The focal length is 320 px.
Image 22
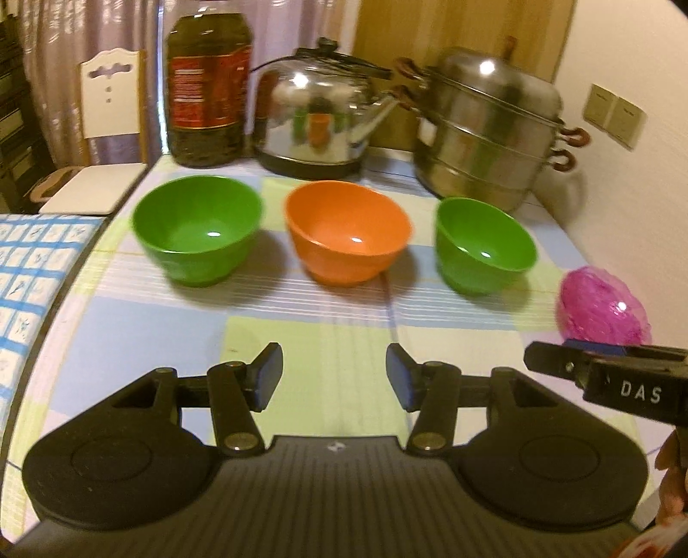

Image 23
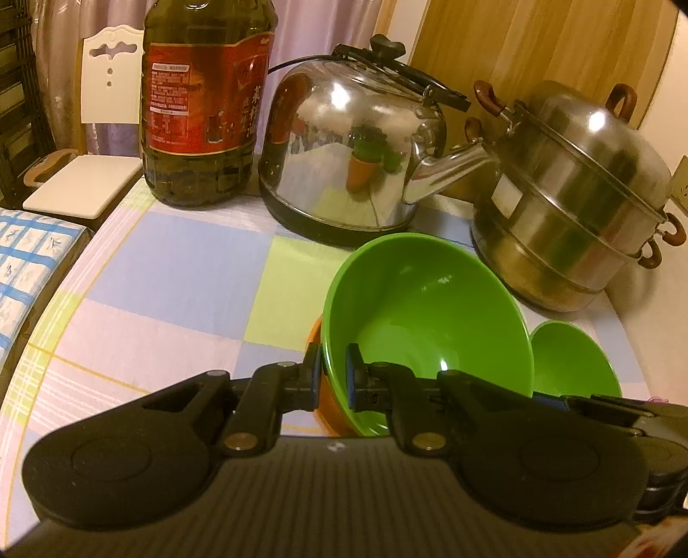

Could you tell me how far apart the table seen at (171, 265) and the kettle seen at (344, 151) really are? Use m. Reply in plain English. The distance is about 0.224 m.
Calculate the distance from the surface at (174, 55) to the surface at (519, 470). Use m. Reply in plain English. About 0.374 m, straight-line.
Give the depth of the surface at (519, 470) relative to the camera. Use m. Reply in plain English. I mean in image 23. I'd say 0.045 m.
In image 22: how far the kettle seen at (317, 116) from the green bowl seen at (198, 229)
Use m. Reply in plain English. Around 0.271 m.
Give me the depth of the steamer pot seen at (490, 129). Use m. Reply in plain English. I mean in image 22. It's roughly 0.439 m from the lens.
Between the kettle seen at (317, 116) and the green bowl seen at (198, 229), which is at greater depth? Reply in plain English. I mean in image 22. The kettle is farther.
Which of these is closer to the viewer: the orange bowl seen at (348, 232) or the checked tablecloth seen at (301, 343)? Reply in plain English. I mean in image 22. The checked tablecloth is nearer the lens.
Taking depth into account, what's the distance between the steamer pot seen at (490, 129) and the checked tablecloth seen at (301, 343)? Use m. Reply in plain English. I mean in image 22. roughly 0.434 m
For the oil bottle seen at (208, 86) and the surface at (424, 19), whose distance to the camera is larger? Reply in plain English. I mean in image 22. The surface at (424, 19) is further.
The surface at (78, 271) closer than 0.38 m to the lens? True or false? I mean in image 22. false
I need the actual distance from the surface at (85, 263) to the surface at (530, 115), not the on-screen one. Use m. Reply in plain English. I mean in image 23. About 0.552 m.
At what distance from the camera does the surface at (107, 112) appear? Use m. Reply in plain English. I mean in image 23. Looks like 0.914 m.
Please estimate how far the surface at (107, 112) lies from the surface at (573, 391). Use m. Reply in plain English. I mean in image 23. Somewhere around 1.550 m.
